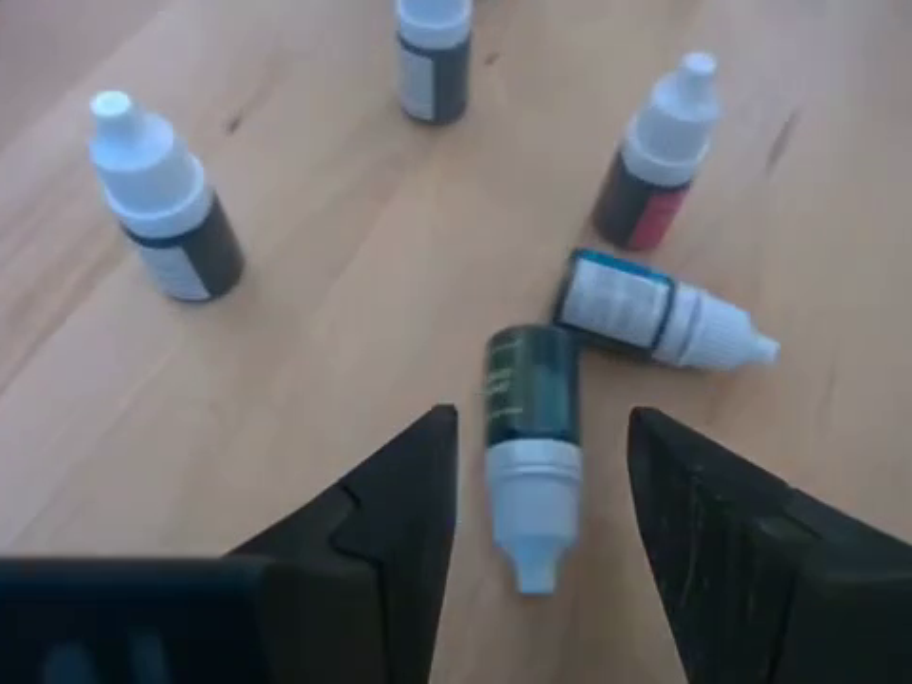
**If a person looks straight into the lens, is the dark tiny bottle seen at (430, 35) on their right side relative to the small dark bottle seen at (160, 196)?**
no

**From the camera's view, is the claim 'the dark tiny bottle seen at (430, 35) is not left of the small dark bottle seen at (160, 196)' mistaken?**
no

